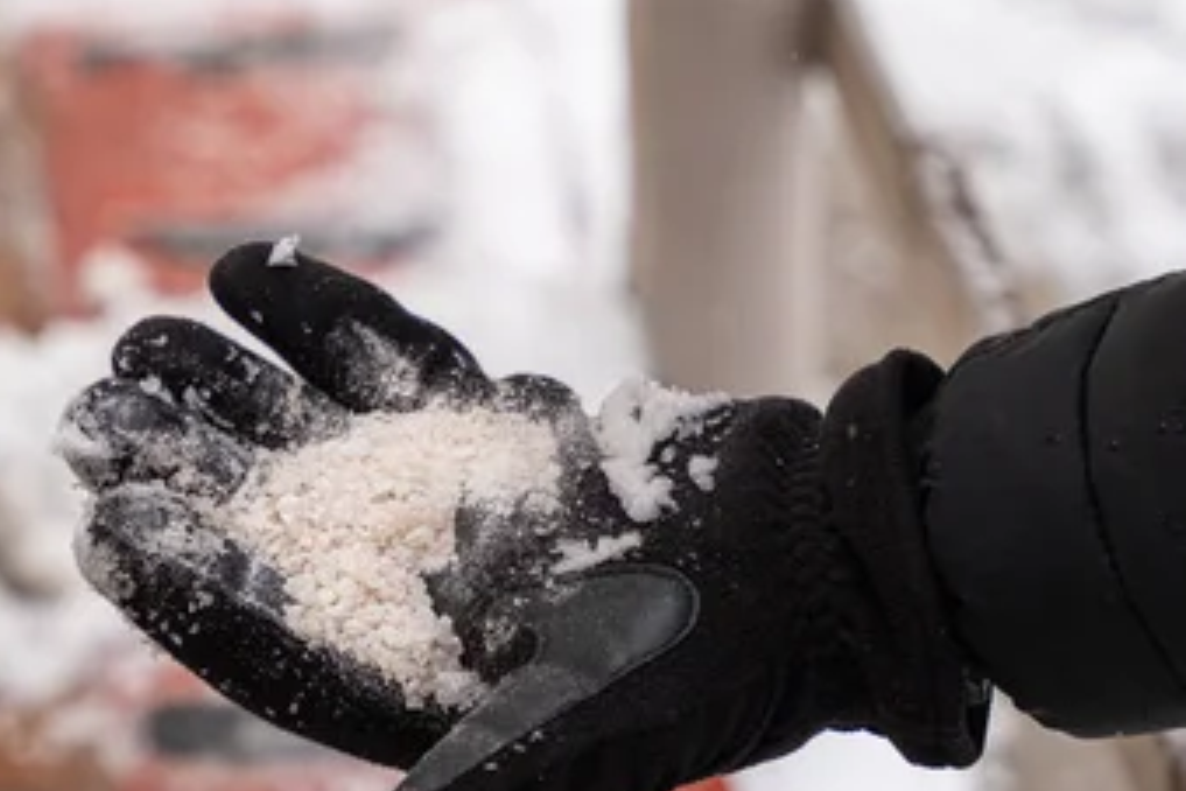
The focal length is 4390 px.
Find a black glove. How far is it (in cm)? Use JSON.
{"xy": [533, 596], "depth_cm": 109.2}
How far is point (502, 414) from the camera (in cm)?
116.1
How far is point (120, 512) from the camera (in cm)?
109.7
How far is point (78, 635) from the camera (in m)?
1.748
